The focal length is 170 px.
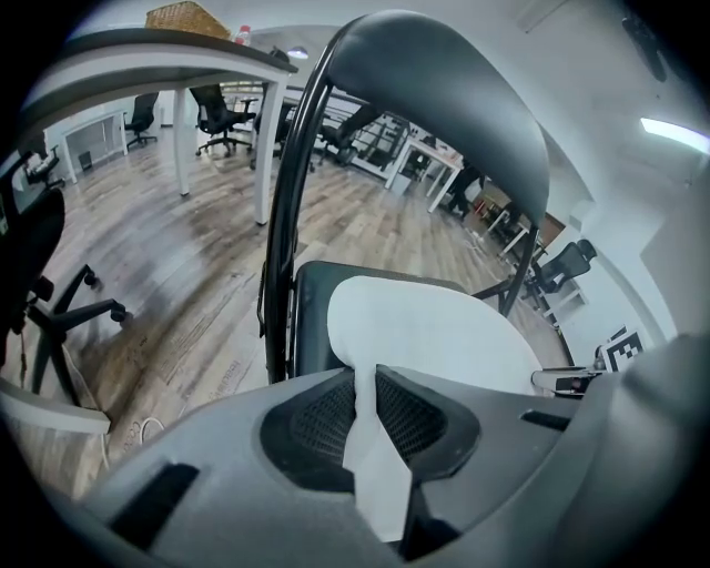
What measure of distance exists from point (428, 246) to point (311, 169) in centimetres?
143.8

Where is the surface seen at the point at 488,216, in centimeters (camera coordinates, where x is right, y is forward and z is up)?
(394.5, 420.4, 206.2)

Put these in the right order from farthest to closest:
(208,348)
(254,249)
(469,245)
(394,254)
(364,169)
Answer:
(364,169), (469,245), (394,254), (254,249), (208,348)

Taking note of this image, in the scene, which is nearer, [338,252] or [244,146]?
[338,252]

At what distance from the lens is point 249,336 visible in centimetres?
47.3

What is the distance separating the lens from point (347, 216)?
3.865 ft

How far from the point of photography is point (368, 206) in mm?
1435

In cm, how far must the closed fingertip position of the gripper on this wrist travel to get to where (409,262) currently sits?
106.5

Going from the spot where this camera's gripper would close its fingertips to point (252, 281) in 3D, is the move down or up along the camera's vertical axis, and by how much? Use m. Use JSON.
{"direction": "up", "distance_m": 0.065}

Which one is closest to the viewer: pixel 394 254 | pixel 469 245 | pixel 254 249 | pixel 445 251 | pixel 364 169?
pixel 254 249

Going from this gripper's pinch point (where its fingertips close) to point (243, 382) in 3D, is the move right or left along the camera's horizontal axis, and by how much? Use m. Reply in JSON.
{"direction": "left", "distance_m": 0.342}

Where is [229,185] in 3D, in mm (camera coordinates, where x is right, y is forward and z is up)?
(-939, 929, 710)

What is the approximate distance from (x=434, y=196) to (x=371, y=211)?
253.0 centimetres

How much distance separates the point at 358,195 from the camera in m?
1.53

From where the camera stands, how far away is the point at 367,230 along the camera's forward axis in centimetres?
115.6

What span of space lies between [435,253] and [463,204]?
2.03m

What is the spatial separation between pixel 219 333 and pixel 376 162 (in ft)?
10.18

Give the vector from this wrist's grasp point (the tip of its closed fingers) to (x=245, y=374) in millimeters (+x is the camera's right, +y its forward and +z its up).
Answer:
(-341, 294, -212)

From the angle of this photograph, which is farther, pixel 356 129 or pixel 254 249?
pixel 356 129

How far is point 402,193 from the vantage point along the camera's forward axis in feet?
7.12

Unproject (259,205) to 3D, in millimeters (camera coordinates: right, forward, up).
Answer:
(-496, 715, 388)

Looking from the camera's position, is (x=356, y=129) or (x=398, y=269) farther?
(x=356, y=129)

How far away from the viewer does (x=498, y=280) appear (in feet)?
5.47

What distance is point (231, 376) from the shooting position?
0.38 meters

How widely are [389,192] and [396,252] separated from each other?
4.351ft

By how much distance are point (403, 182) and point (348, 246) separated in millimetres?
1649

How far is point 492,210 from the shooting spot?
4.04 meters
